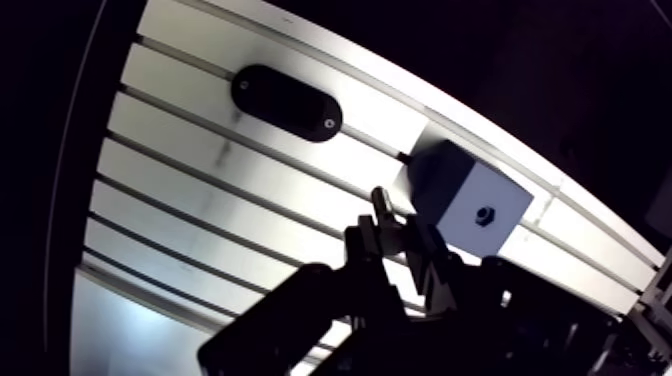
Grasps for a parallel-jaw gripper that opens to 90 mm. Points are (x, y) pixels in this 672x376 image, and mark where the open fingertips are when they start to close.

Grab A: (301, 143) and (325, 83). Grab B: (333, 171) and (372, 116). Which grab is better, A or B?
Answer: A

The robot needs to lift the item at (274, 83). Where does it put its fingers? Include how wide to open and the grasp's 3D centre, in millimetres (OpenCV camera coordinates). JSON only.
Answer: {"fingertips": [[272, 134], [304, 68]], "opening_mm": 67, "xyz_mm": [-30, -80, 333]}

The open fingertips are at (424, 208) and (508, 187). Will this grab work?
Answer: No

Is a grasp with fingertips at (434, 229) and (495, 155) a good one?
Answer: Yes

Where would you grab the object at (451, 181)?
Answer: [[439, 235], [489, 152]]

